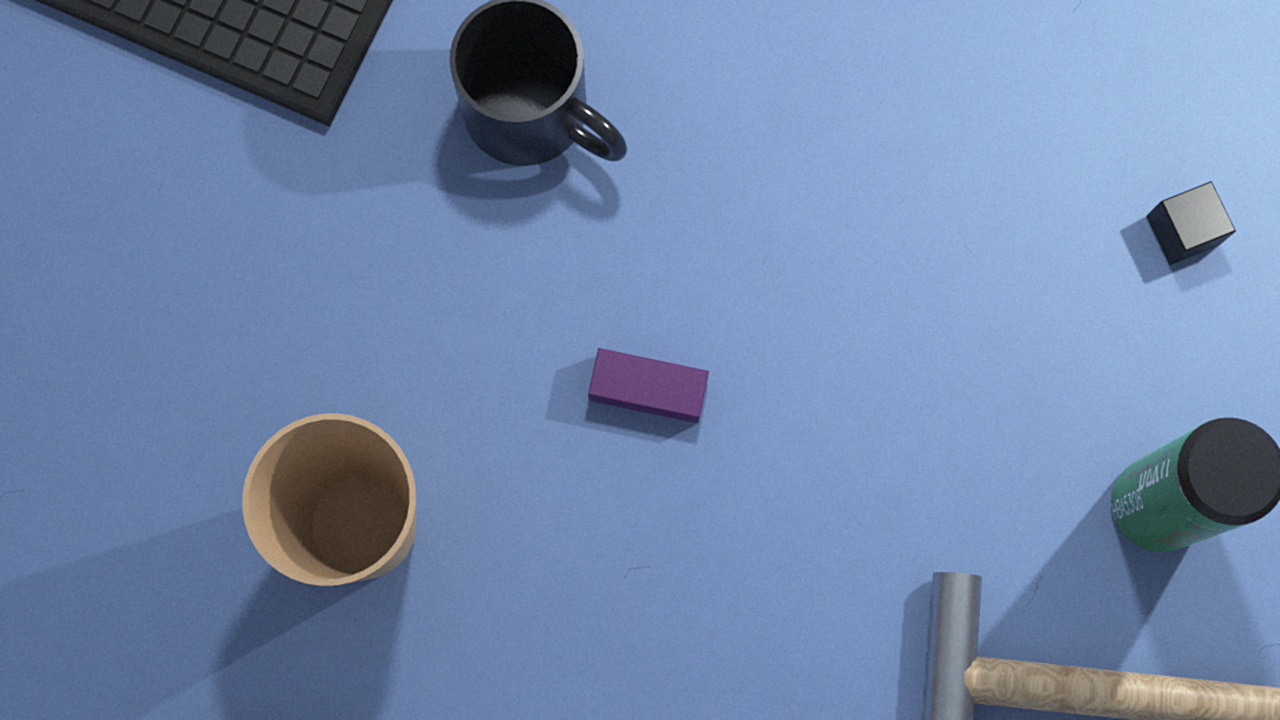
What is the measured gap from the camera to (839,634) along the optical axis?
1005mm

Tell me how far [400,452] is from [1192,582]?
0.442m

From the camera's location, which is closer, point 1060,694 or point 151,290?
point 1060,694

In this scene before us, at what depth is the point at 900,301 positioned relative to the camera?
3.424ft

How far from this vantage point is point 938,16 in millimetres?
1079

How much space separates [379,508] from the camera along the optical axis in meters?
1.014

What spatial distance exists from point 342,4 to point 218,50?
76 mm

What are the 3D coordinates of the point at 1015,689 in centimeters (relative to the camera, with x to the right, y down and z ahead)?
(19.9, 17.5, 97.5)

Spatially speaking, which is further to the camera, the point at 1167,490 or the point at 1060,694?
the point at 1060,694

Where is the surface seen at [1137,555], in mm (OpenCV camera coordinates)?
(275, 108, 1015)

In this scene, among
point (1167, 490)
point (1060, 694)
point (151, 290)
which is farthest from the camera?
point (151, 290)

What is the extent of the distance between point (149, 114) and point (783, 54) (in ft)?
1.214

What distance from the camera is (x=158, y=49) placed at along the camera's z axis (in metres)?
1.061

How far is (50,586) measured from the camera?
1.008 m

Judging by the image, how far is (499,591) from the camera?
3.310 feet

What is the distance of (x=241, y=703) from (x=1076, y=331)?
0.508m

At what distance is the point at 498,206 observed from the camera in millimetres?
1054
